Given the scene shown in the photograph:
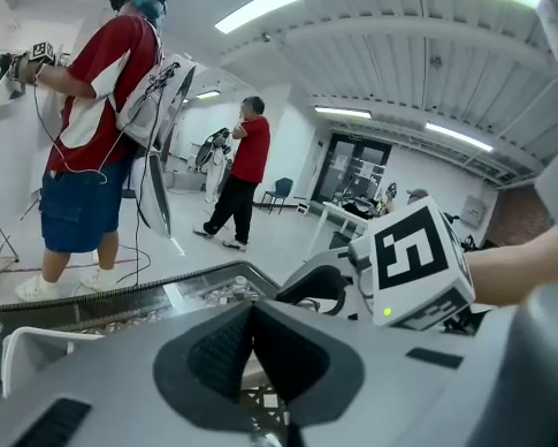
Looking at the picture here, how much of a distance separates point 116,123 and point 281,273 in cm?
174.7

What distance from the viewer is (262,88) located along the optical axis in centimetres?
330.7

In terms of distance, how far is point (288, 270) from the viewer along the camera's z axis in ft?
6.237

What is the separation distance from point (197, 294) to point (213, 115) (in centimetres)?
523.8

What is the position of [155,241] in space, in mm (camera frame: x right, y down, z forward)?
(-1155, 184, 1390)

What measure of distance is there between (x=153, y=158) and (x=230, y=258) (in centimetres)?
121.4

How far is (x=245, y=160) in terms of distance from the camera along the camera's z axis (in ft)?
5.132

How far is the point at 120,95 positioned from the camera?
14.19 inches

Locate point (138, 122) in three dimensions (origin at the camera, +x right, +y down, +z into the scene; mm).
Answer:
(-482, -359, 432)

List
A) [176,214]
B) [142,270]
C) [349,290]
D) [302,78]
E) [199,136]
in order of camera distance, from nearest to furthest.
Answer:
1. [349,290]
2. [142,270]
3. [176,214]
4. [302,78]
5. [199,136]

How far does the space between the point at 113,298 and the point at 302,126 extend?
14.107 ft

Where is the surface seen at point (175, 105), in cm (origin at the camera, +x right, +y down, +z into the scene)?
(-49.5, -59.4, 65.8)

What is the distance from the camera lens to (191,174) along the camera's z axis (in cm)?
315.0

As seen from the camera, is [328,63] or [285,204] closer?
[328,63]

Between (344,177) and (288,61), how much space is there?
320.0cm

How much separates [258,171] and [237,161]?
0.223 meters

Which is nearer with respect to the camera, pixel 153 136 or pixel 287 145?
pixel 153 136

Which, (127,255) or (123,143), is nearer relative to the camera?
(123,143)

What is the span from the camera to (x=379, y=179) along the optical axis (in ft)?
13.956

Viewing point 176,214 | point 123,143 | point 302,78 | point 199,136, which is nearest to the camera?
point 123,143

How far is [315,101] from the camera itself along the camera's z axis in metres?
3.430

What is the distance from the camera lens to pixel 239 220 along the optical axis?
6.121ft

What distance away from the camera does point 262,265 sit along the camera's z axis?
1.789 meters
